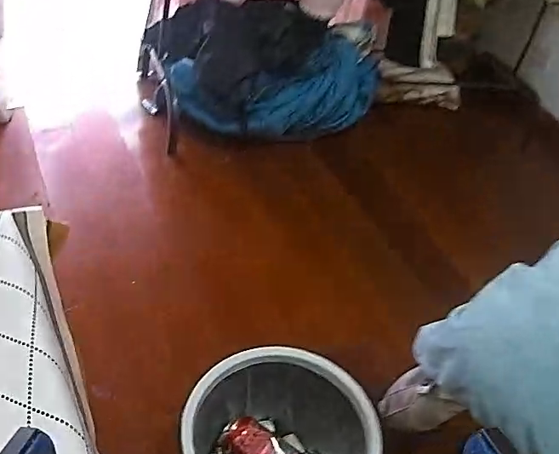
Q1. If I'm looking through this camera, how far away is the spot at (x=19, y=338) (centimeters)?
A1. 43.0 centimeters, roughly.

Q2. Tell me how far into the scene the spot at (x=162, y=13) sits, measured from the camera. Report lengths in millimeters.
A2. Looks like 1315 millimeters.

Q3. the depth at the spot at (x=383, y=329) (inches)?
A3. It's about 41.3 inches away.

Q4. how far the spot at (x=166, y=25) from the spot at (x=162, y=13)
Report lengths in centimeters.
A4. About 3.9 centimeters, straight-line.

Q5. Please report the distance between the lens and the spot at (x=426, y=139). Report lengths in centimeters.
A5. Somewhere near 156.1 centimeters.

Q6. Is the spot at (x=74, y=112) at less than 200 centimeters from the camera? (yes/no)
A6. yes

